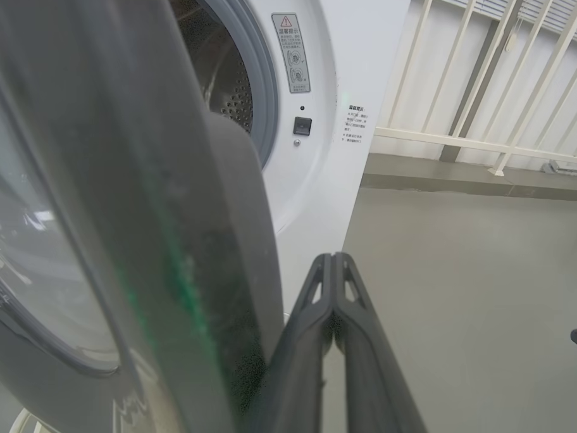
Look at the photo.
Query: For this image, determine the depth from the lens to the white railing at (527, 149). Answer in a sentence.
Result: The white railing at (527, 149) lies at roughly 1367 millimeters from the camera.
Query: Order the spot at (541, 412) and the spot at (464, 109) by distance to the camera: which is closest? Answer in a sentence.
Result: Between the spot at (541, 412) and the spot at (464, 109), the one more in the foreground is the spot at (541, 412).
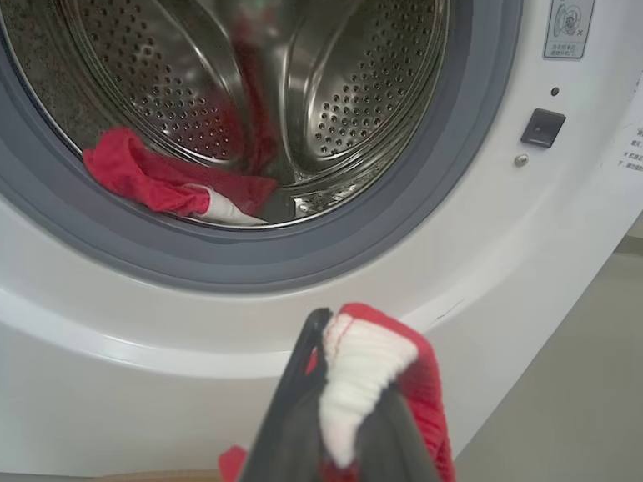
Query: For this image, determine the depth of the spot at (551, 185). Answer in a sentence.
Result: The spot at (551, 185) lies at roughly 259 millimeters from the camera.
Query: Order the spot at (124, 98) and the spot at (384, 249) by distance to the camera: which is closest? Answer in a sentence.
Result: Between the spot at (124, 98) and the spot at (384, 249), the one more in the foreground is the spot at (384, 249).
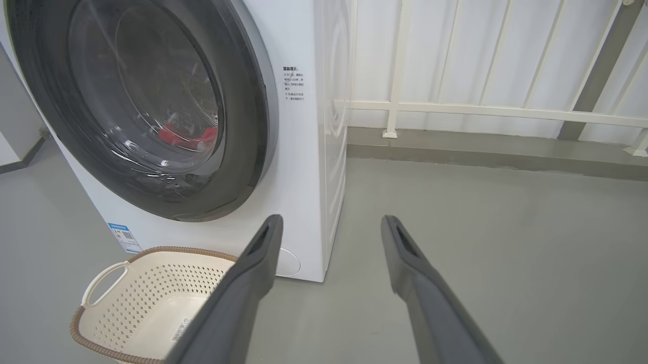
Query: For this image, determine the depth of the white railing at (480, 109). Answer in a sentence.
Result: The white railing at (480, 109) lies at roughly 1032 millimeters from the camera.
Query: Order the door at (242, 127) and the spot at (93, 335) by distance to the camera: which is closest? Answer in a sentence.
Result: Between the door at (242, 127) and the spot at (93, 335), the one more in the foreground is the door at (242, 127).
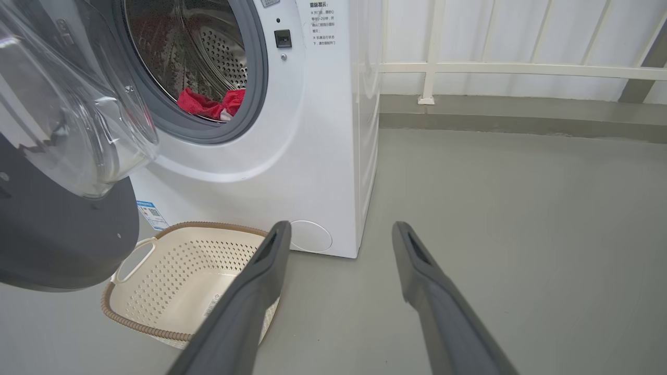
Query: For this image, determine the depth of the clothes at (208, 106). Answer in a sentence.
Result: The clothes at (208, 106) lie at roughly 548 millimeters from the camera.
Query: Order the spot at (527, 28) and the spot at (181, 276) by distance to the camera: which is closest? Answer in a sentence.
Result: Between the spot at (527, 28) and the spot at (181, 276), the one more in the foreground is the spot at (181, 276).
